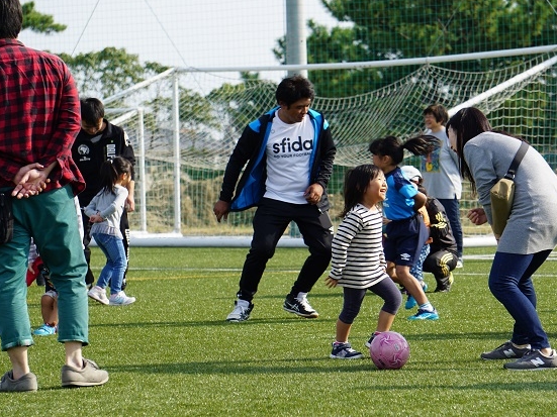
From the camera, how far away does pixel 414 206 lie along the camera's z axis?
1387 centimetres

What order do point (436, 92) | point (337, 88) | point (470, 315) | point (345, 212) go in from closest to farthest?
point (345, 212) → point (470, 315) → point (436, 92) → point (337, 88)

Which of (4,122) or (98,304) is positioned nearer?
(4,122)

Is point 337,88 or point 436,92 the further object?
point 337,88

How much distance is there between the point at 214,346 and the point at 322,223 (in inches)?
100

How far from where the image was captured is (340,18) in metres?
67.8

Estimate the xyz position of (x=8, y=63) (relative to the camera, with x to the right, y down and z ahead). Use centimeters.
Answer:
(-132, -71, 867)

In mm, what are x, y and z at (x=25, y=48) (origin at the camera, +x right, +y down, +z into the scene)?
(-1254, -793, 8807)

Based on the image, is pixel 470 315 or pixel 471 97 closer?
pixel 470 315

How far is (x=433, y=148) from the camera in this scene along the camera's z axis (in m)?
14.4

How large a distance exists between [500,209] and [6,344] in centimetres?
274

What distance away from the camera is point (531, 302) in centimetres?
1030

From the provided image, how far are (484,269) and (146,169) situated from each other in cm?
1796

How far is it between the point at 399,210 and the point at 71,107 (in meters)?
5.46

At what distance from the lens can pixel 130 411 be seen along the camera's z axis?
7.82 metres

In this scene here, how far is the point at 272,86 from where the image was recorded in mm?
36287

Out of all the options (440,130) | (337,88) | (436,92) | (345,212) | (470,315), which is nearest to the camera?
(345,212)

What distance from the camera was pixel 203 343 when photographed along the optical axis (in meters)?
11.5

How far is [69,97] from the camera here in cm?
888

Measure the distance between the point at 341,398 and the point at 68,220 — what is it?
172cm

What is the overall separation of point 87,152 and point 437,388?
265 inches

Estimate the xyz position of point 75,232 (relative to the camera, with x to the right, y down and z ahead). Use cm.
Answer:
(-103, 12, 898)

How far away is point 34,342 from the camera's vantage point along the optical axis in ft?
37.9
